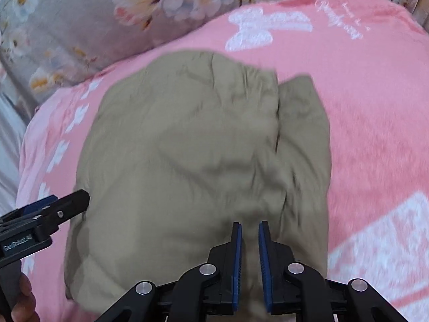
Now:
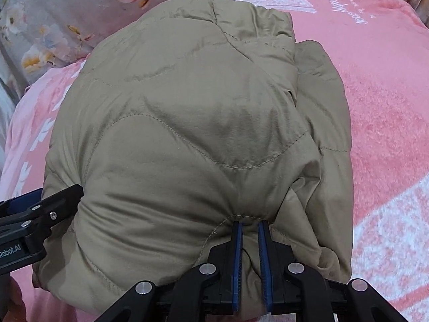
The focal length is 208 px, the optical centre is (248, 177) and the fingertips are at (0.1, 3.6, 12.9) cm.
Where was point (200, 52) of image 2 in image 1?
[199, 113]
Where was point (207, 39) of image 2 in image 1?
[205, 102]
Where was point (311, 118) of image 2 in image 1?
[292, 163]
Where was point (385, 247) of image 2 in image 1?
[359, 267]
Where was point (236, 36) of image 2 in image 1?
[229, 99]
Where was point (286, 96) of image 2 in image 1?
[268, 149]
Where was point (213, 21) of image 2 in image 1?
[211, 82]
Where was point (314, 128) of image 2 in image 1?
[294, 172]
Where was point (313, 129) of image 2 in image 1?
[294, 173]
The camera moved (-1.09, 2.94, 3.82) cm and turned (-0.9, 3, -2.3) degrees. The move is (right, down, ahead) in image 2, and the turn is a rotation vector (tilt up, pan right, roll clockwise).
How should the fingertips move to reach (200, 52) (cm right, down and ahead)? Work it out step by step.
Same point in image 1: (199, 113)
Lens distortion: too large to triangulate
Depth ≈ 11.6 cm
Right of the camera ≈ -3.2 cm
Down from the camera ≈ -8.3 cm
Offset = (right, down, depth) − fingertips = (-3.2, -8.3, 11.6) − (0.1, 3.6, 12.9) = (-3.3, -11.9, -1.3) cm
Would the fingertips close on that exact spot? no
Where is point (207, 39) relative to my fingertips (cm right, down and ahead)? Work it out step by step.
Same point in image 1: (205, 102)
Lens distortion: too large to triangulate
Depth ≈ 12.2 cm
Right of the camera ≈ -2.9 cm
Down from the camera ≈ -9.8 cm
Offset = (right, down, depth) − fingertips = (-2.9, -9.8, 12.2) − (0.1, 3.6, 12.9) = (-3.0, -13.4, -0.7) cm
Would the fingertips close on that exact spot? no
